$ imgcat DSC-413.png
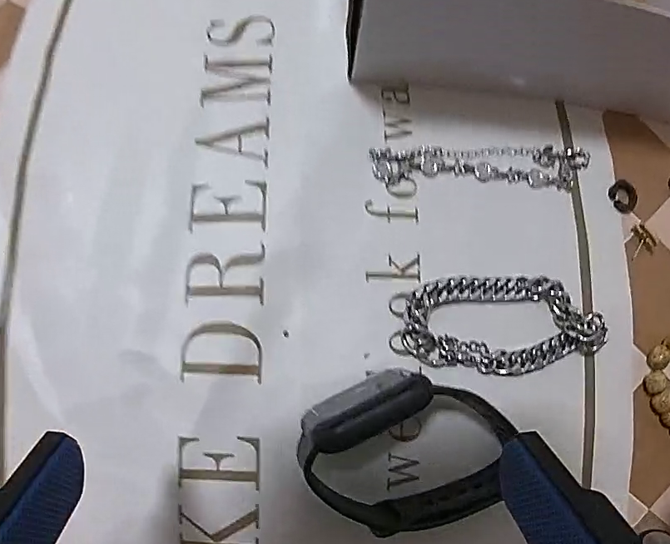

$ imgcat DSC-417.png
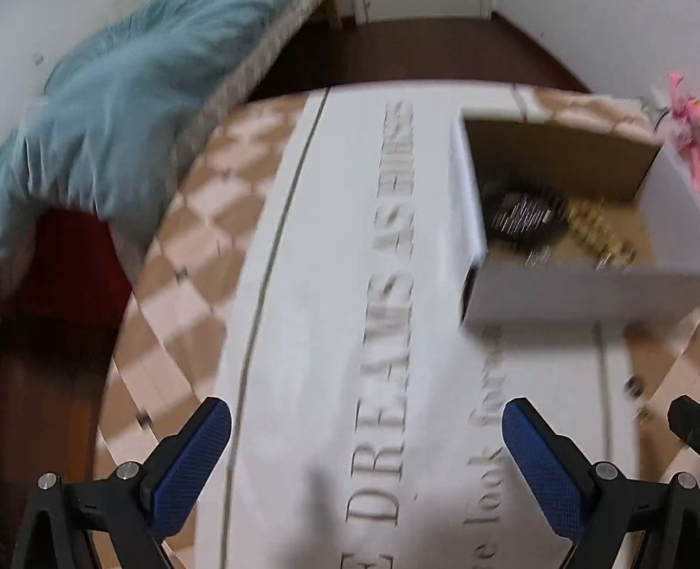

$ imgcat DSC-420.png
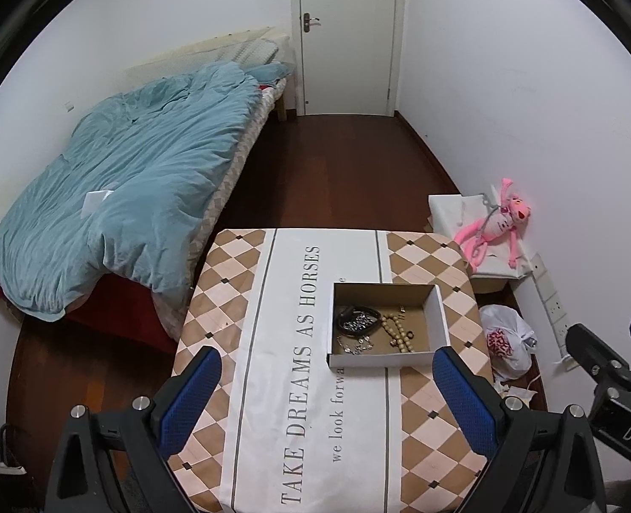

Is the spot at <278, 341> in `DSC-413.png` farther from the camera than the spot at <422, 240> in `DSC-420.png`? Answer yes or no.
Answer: No
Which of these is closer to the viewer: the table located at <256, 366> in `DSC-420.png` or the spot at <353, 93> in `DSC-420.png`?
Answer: table located at <256, 366> in `DSC-420.png`
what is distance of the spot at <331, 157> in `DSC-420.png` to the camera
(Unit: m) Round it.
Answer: 1.68
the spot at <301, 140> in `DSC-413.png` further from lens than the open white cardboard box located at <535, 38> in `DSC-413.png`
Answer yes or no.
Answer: Yes
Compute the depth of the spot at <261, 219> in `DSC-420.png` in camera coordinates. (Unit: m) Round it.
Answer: 1.30
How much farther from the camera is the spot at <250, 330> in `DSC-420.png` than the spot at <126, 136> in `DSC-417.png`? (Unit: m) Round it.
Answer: 0.16
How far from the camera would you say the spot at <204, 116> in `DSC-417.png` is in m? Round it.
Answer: 0.44
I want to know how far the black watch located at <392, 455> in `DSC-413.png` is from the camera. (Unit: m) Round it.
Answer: 0.17
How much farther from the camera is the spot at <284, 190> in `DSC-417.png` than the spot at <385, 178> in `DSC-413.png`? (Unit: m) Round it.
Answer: 0.09
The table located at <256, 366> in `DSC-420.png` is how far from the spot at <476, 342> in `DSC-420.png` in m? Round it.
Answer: 0.39
